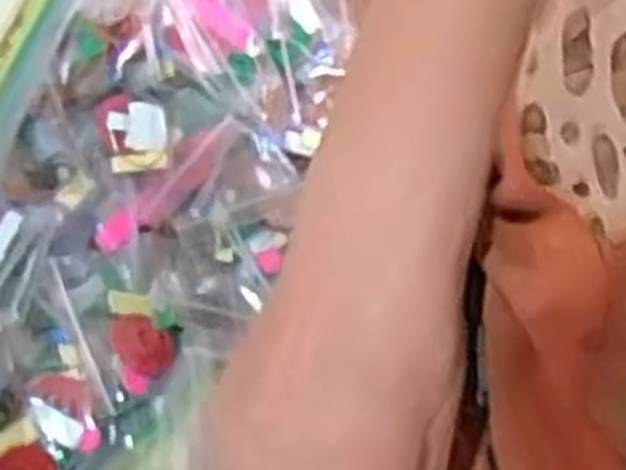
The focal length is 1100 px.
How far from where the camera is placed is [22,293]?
50.9cm

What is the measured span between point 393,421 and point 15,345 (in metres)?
0.252

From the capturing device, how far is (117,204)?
567 millimetres

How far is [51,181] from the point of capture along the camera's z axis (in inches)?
21.60

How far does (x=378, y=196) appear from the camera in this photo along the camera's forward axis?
1.039ft

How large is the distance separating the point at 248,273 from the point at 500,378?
25.2cm

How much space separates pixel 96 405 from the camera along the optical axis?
0.511m

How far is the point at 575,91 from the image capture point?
0.899 feet

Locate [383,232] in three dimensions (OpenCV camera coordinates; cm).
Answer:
(1.9, 0.0, 31.4)

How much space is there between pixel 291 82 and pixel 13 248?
198mm

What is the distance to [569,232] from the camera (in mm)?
302

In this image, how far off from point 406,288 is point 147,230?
28.4cm

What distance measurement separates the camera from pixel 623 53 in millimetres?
253

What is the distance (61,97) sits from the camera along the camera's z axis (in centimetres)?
56.2

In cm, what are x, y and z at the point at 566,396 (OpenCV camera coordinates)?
(6.6, 4.3, 29.6)

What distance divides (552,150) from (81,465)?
11.58 inches

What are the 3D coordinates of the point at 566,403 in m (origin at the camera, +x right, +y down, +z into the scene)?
(0.066, 0.045, 0.296)
